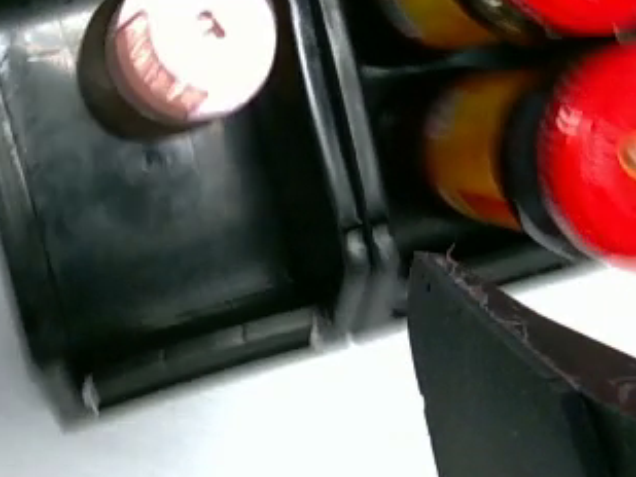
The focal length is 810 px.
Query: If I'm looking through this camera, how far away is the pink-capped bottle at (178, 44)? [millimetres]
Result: About 223 mm from the camera.
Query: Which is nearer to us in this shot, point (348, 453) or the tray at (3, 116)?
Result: The tray at (3, 116).
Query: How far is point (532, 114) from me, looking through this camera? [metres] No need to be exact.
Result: That's 0.25 m.
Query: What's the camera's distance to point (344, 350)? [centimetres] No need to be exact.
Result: Point (344, 350) sits about 37 cm away.
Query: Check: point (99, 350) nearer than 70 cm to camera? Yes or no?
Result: Yes
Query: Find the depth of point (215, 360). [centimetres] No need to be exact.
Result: 31 cm.
